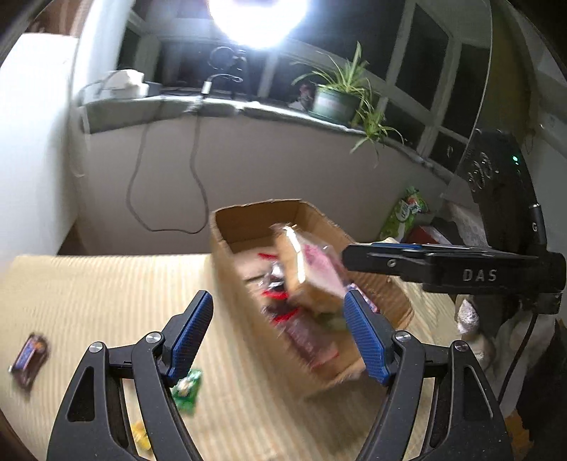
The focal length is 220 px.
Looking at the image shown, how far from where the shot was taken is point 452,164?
5.284 feet

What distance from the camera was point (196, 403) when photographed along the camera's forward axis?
14.8 cm

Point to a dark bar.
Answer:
(28, 355)

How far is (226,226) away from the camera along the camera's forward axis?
31.5 centimetres

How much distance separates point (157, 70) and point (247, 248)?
123.1cm

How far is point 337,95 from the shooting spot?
21.42 inches

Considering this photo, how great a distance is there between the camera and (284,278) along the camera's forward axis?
0.808 ft

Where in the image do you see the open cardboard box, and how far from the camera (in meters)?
(227, 231), 0.319 meters

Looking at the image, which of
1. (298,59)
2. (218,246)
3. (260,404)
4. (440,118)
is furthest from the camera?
(440,118)

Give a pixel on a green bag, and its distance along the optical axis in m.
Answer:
[404,213], 0.804 m

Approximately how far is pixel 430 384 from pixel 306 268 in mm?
250

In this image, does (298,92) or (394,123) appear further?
(394,123)

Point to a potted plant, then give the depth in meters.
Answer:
(333, 99), 0.557 meters

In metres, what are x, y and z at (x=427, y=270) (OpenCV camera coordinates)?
(0.073, 0.017, 0.089)

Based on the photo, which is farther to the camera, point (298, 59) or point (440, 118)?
point (440, 118)

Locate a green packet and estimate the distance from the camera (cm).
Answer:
(186, 387), 15.5 cm

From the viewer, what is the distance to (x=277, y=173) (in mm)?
602

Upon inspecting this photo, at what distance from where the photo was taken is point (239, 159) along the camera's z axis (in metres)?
0.538

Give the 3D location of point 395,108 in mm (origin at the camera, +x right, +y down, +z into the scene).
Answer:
(903, -993, 1315)

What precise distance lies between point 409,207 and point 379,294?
26.44 inches

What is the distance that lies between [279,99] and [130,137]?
980 millimetres

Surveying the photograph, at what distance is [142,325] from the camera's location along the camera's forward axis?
193mm

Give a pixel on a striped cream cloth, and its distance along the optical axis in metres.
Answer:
(106,294), 0.200 metres
